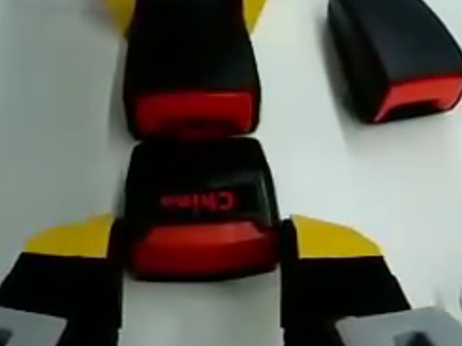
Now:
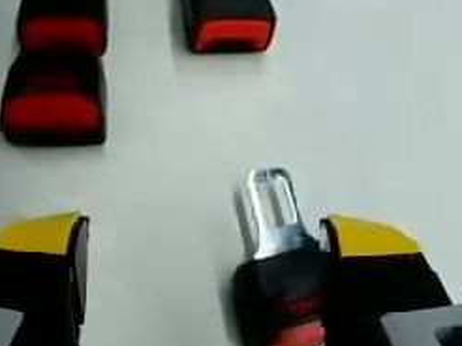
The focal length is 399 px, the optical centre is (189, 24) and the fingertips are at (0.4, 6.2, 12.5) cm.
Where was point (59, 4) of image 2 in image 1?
[180, 69]
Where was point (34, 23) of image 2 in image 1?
[150, 99]
